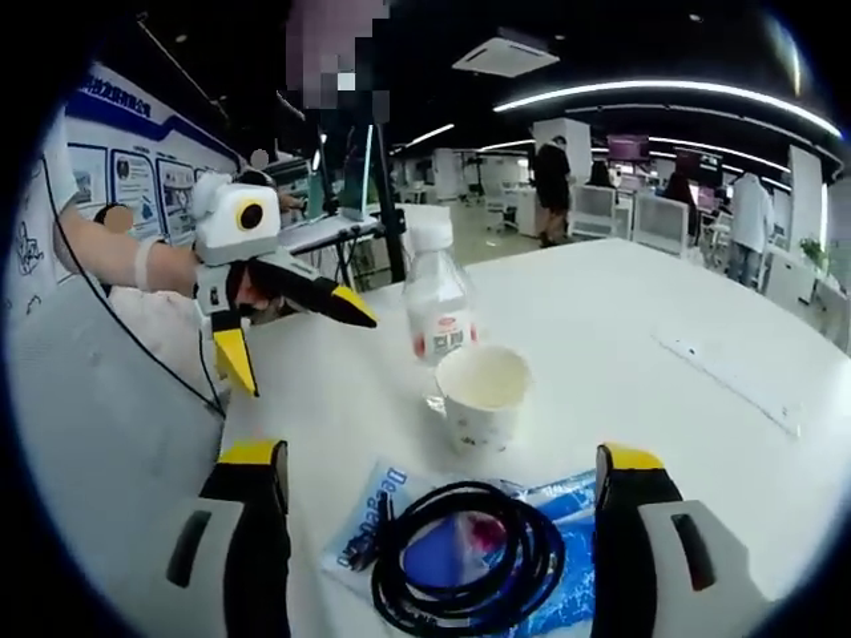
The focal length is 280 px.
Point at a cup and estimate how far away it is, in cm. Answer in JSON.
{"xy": [482, 391], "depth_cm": 19.4}
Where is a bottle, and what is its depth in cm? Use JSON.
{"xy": [439, 313], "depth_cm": 21.2}
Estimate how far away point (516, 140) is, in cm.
452.9
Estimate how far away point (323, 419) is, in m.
0.267
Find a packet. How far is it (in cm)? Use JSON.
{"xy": [565, 512], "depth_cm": 13.5}
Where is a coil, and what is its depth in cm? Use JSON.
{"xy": [466, 552], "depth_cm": 12.9}
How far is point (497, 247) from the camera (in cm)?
363.1
